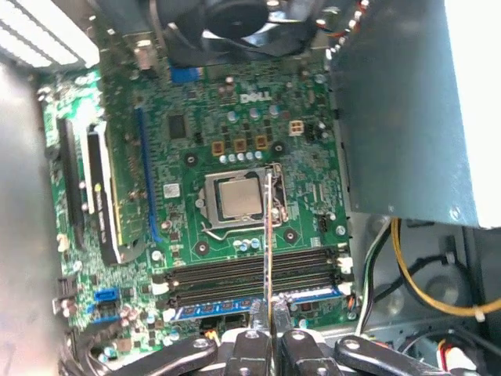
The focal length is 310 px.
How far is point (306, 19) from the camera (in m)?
0.185
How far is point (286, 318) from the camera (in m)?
0.129
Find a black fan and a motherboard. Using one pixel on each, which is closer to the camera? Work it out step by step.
Black fan: pixel (206, 25), depth ≈ 16.9 cm
Motherboard: pixel (164, 153), depth ≈ 26.3 cm
Depths: 16.9 < 26.3
Closer: black fan
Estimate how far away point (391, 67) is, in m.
0.177
